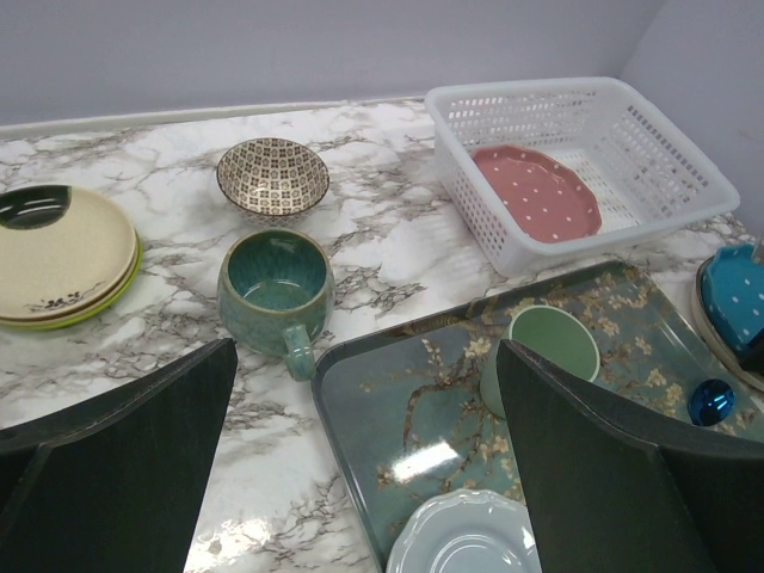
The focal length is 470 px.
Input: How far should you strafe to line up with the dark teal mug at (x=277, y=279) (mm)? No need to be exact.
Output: 103 millimetres left, roughly.
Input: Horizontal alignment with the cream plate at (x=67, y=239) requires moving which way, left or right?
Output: That's left.
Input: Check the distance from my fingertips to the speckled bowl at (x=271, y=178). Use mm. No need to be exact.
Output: The gap is 443 millimetres.
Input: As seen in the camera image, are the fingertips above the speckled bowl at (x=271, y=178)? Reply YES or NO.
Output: NO.
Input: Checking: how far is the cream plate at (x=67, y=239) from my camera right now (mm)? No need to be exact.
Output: Approximately 447 millimetres.
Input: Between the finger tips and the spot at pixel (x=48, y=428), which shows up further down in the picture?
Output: The spot at pixel (x=48, y=428) is further down in the picture.
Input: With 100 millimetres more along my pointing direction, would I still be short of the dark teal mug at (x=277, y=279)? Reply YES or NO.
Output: YES
